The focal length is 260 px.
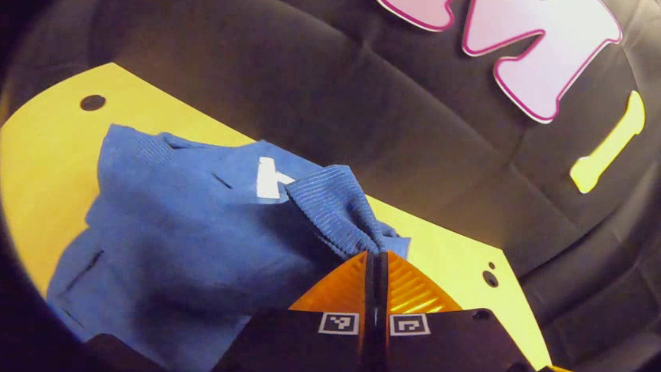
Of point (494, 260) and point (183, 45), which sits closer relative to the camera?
point (183, 45)

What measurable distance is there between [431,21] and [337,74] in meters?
0.153

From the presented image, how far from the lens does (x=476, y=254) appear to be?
48.4 cm

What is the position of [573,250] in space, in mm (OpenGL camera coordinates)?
(764, -268, -507)

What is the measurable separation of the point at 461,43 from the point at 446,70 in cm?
4.9

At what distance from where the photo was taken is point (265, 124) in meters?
0.391

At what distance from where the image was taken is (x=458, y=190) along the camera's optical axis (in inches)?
16.52

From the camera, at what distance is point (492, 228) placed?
486mm

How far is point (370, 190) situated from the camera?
448 millimetres

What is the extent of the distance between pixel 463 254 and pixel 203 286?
1.576 feet

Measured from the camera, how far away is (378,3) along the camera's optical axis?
233 mm

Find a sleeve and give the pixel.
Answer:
[336, 207]

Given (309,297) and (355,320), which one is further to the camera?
(309,297)

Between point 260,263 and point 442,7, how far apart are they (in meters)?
0.394

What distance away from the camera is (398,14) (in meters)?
0.238

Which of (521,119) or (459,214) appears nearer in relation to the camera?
(521,119)

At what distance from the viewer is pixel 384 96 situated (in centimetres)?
32.8

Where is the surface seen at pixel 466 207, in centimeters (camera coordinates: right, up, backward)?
(26.7, -5.4, -44.8)
